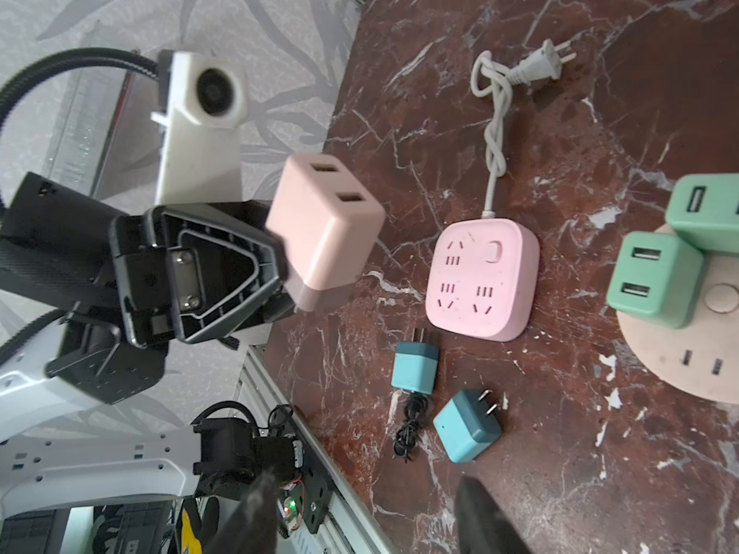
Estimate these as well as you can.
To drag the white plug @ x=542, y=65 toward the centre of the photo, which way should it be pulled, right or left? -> Left
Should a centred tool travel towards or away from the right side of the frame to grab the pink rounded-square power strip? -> Towards
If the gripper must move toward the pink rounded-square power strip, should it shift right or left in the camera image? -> Right
